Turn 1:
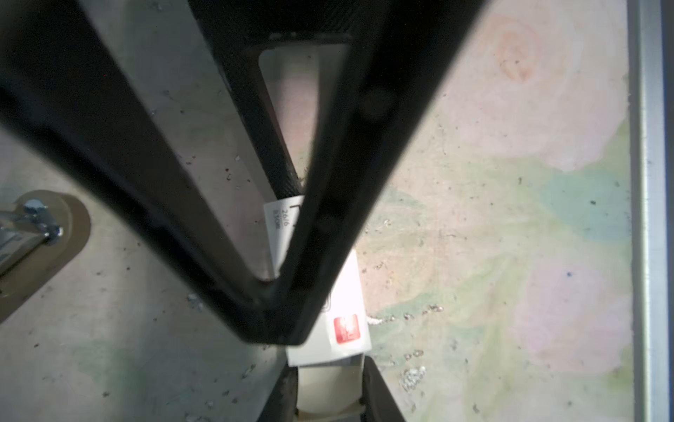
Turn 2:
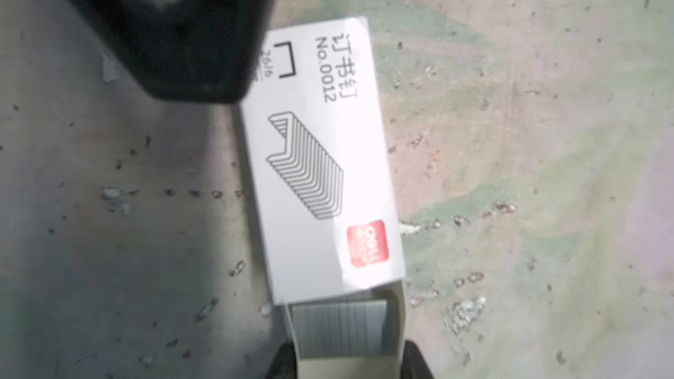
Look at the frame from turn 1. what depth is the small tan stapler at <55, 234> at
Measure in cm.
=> 9.4 cm
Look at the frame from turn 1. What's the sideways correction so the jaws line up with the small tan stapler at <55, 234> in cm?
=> 10.7 cm to the left
